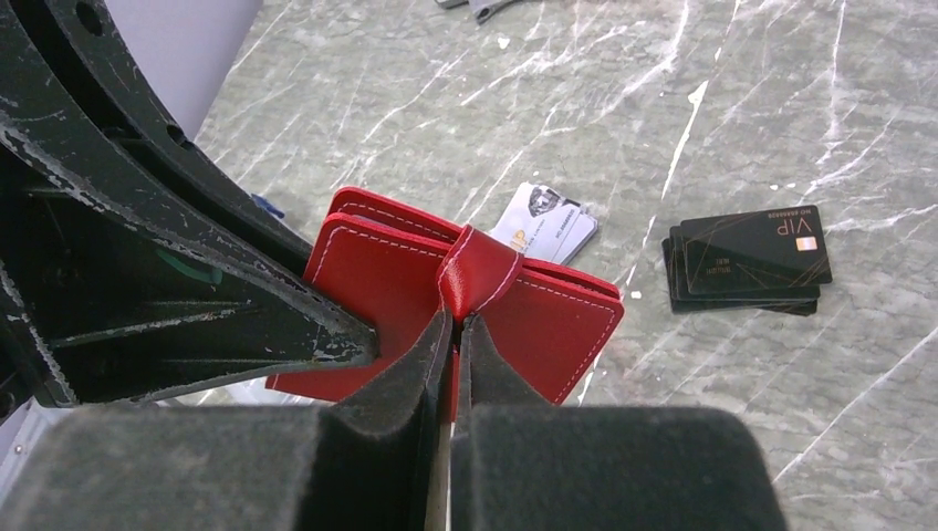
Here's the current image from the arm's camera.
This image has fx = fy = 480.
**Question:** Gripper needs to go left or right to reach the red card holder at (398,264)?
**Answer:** Left

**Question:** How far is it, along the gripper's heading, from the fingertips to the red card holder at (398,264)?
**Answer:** 0.6 cm

